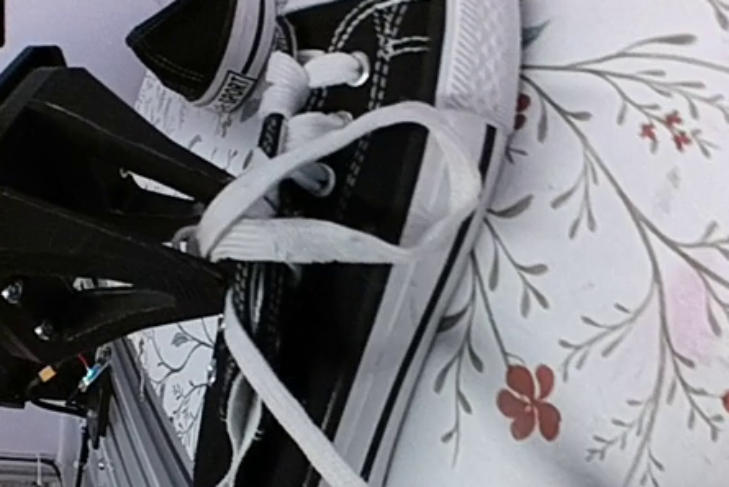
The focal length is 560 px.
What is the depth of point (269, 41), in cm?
26.0
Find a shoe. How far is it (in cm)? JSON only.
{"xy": [393, 76], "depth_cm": 12.6}
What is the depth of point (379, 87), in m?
0.13
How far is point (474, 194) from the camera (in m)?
0.13
